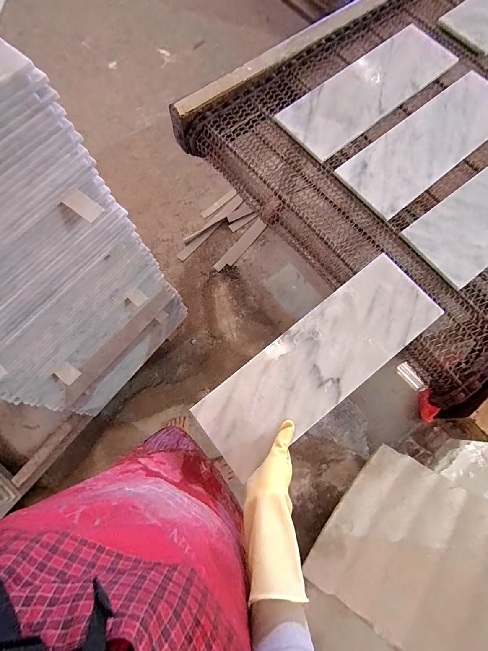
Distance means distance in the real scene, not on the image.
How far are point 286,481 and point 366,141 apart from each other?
2.421 ft

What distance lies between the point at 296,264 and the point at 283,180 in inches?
35.73

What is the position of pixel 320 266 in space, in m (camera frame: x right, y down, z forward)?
(0.163, -0.126, 0.638)

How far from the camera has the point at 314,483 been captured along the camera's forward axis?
122.6 centimetres

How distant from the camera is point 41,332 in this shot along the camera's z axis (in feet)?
2.201

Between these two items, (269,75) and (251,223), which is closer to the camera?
(269,75)

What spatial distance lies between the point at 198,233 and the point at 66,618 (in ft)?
4.988

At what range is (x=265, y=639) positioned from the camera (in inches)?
12.59

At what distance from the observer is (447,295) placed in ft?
1.946

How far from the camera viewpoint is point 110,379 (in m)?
1.010

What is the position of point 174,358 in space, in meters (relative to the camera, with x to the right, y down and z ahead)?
(-0.317, 0.149, 1.364)

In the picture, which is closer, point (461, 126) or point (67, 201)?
point (67, 201)

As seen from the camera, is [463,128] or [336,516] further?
[336,516]

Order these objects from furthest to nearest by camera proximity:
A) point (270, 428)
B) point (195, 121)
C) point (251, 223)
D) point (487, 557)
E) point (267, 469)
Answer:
point (251, 223), point (487, 557), point (195, 121), point (270, 428), point (267, 469)

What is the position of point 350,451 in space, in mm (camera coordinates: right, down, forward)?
(451, 536, 1275)

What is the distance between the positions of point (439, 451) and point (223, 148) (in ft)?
4.509

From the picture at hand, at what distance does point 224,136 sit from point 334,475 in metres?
1.266

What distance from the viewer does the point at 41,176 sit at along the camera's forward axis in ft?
1.625

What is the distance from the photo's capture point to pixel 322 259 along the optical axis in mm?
630

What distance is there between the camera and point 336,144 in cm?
68.4

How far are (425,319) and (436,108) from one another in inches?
21.78

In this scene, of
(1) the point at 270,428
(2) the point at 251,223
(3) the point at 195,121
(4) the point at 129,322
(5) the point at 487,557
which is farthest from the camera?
(2) the point at 251,223

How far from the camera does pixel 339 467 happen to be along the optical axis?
4.123 ft
